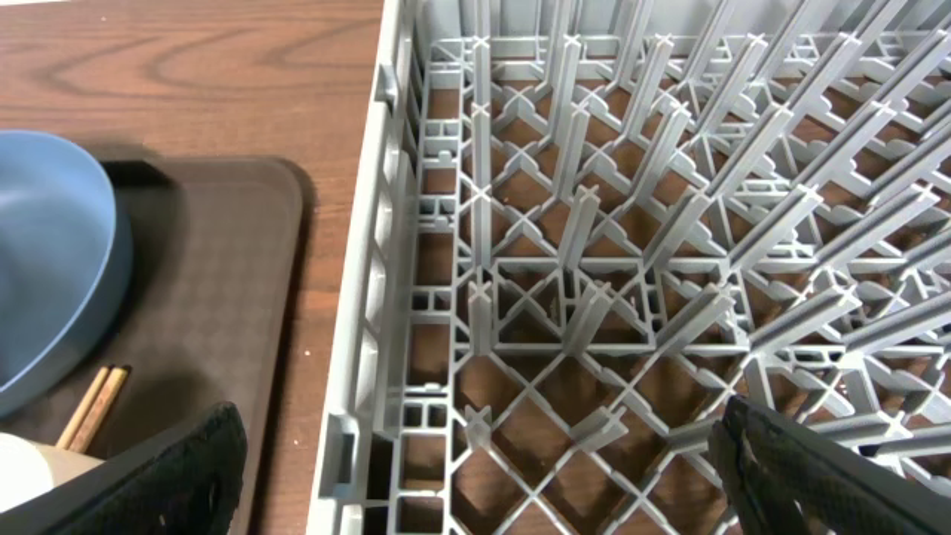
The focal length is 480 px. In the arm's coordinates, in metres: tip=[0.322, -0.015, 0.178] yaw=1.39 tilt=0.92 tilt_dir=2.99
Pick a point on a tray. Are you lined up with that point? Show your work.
Tray: pixel (213, 208)
Going straight down, the gripper lands at: (486, 494)
Offset right in the picture ≈ -0.194 m
Offset up in the picture ≈ 0.181 m
Picture right, in the arm's axes = (cos(yaw), sin(yaw)) = (cos(1.39), sin(1.39)) = (0.180, 0.984)
Picture up, in the arm's axes = (-sin(yaw), cos(yaw)) = (-0.984, 0.180)
Move = offset right × picture right + offset up × picture up = -0.194 × (0.180, 0.984) + 0.181 × (-0.984, 0.180) = (-0.213, -0.158) m
New position = tip + move = (0.322, -0.015) + (-0.213, -0.158) = (0.109, -0.173) m
Distance to move = √((-0.213)² + (-0.158)²) = 0.265 m
Lined up (within 0.02 m)? 0.265 ≥ 0.02, so no
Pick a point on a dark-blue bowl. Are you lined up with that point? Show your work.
Dark-blue bowl: pixel (64, 223)
Going straight down, the gripper lands at: (486, 494)
Offset right in the picture ≈ -0.293 m
Offset up in the picture ≈ 0.166 m
Picture right, in the arm's axes = (cos(yaw), sin(yaw)) = (cos(1.39), sin(1.39)) = (0.180, 0.984)
Picture up, in the arm's axes = (-sin(yaw), cos(yaw)) = (-0.984, 0.180)
Move = offset right × picture right + offset up × picture up = -0.293 × (0.180, 0.984) + 0.166 × (-0.984, 0.180) = (-0.216, -0.258) m
New position = tip + move = (0.322, -0.015) + (-0.216, -0.258) = (0.106, -0.273) m
Distance to move = √((-0.216)² + (-0.258)²) = 0.336 m
Lined up (within 0.02 m)? 0.336 ≥ 0.02, so no
